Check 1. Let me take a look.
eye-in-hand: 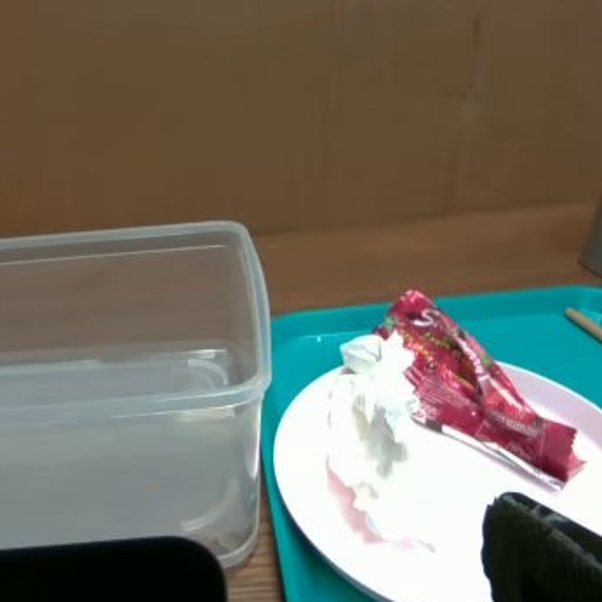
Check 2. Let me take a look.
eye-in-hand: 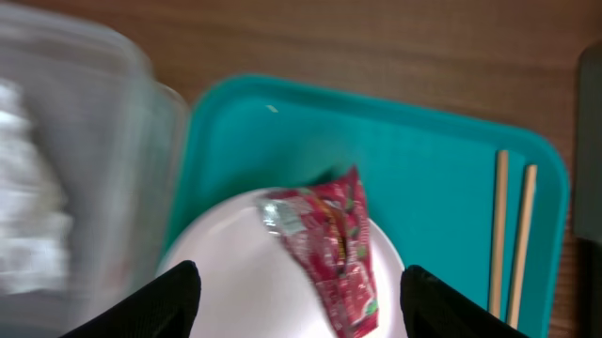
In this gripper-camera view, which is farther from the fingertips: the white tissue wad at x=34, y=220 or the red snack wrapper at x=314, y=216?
the white tissue wad

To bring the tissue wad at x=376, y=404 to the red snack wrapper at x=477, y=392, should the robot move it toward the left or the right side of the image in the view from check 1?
right

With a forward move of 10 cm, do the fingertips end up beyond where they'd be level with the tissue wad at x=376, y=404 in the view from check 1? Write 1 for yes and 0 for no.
0

